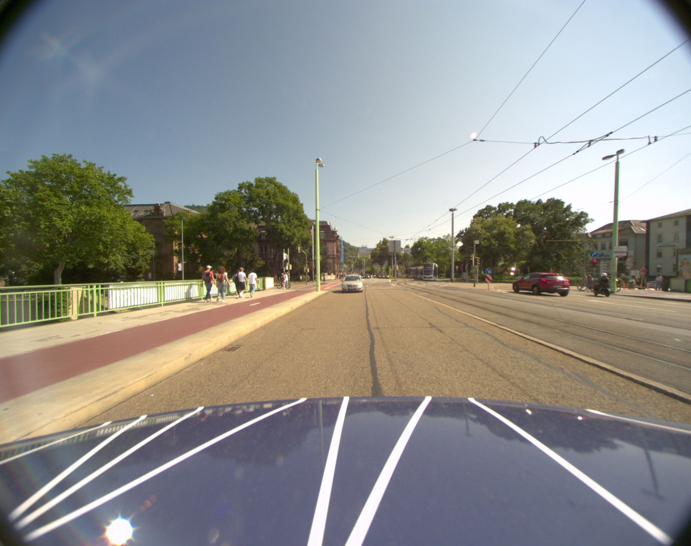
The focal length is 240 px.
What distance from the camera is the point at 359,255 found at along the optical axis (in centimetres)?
6181

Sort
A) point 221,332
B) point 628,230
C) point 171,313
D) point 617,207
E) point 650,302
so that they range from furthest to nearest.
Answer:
point 628,230, point 617,207, point 650,302, point 171,313, point 221,332

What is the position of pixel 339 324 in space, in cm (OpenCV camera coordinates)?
(-25, 160, 801)

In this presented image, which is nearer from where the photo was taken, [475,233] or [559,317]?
[559,317]

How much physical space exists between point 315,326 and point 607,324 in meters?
8.49

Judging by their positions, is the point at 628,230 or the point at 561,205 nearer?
the point at 561,205

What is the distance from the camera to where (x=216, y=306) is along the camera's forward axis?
11.2 metres

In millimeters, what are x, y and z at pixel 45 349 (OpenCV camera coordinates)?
(-6159, 1501, 4955)

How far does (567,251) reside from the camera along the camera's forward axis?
59214 mm

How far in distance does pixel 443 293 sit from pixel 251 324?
13.8 meters

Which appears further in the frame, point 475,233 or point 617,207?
point 475,233

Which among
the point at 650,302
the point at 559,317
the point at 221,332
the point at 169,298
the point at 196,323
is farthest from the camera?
the point at 650,302

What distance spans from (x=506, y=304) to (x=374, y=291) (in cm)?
1100

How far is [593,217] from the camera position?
5424cm

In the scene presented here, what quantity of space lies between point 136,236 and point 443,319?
4189cm

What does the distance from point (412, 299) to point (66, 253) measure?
37.7m

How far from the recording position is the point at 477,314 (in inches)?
349

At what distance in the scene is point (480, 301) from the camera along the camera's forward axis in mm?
12685

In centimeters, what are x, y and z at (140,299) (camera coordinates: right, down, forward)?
(-780, 89, 918)

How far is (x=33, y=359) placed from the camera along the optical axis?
4.32m

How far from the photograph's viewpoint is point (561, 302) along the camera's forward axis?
12589 mm

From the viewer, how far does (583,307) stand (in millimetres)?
10378

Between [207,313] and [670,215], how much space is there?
347 ft
